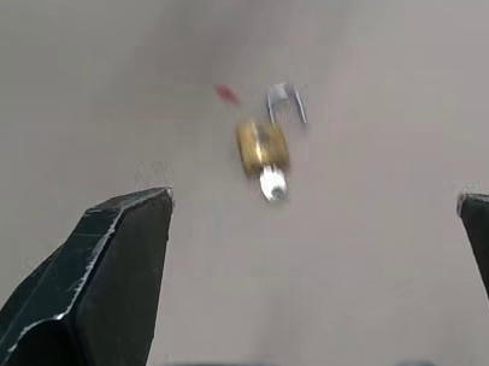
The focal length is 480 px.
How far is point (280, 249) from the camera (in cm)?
22.3
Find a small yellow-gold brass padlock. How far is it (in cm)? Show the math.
Pixel: (263, 149)
Edges: (240, 150), (286, 143)
Size in the image = sqrt((286 - 240)**2 + (150 - 143)**2) = 47 px
True size ~ 2.5 cm
Depth = focal length * true size / size in the image = 480 * 2.5 / 47 = 25.5 cm
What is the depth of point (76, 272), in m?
0.063
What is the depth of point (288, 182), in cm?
24.1
